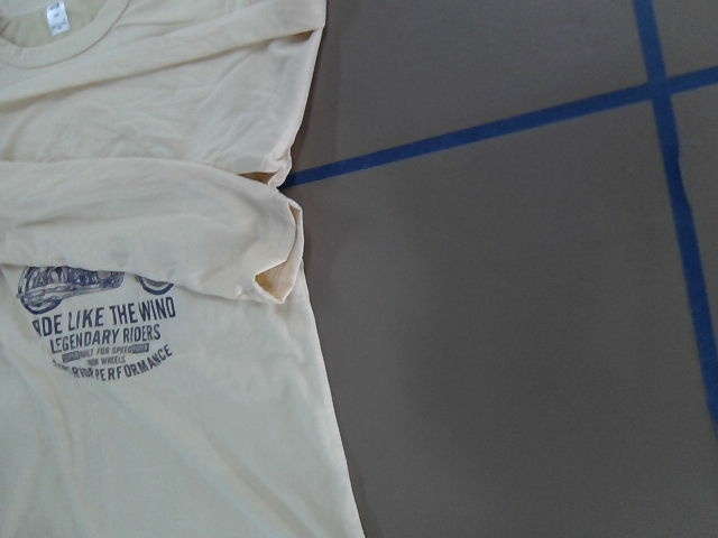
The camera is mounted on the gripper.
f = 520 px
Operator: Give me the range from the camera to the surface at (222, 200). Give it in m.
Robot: 0.389
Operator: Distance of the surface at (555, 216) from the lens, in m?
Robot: 0.325
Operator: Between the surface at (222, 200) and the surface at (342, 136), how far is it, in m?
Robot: 0.103
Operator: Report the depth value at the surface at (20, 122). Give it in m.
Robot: 0.463
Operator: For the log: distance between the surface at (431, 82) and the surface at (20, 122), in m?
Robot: 0.370
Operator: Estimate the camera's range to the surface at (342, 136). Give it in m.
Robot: 0.367
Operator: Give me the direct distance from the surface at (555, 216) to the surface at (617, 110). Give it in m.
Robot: 0.072
